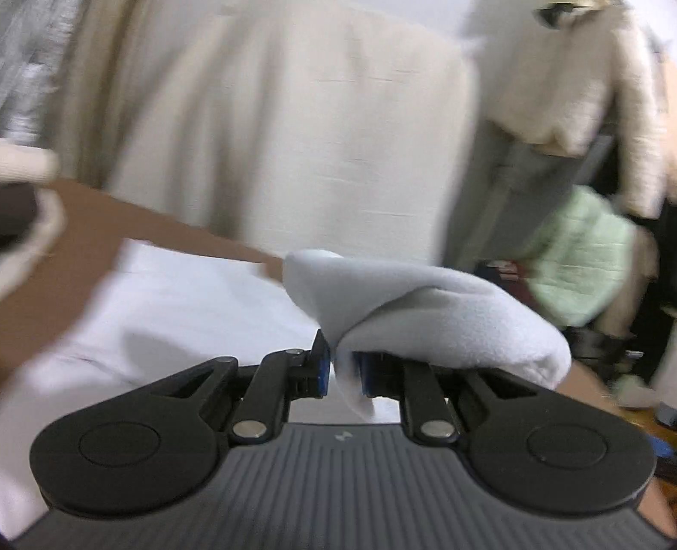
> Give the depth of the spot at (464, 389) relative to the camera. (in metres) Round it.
Roughly 0.08 metres
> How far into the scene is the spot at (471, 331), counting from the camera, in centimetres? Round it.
Roughly 9 centimetres
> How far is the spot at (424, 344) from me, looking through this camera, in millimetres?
Roughly 93 millimetres
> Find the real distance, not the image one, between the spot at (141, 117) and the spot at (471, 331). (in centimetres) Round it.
Roughly 86 centimetres
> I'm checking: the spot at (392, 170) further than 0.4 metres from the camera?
Yes
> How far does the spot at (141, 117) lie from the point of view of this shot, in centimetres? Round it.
Roughly 62 centimetres
